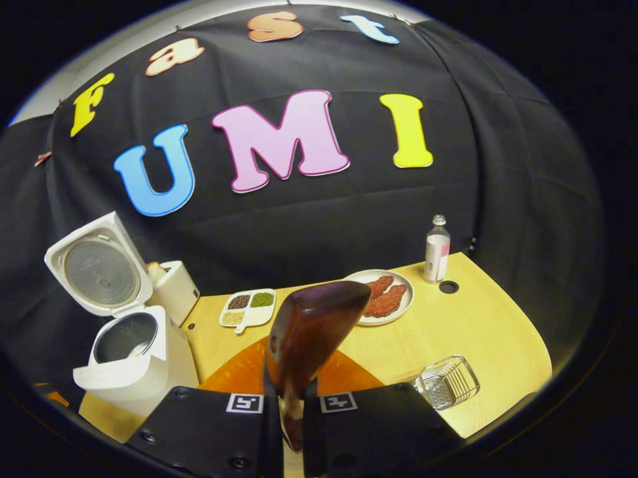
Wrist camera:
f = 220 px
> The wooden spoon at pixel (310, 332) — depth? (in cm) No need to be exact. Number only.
7
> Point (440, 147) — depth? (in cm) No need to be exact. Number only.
61
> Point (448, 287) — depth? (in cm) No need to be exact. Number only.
46
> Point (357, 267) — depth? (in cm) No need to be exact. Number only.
74
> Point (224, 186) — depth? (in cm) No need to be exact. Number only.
56
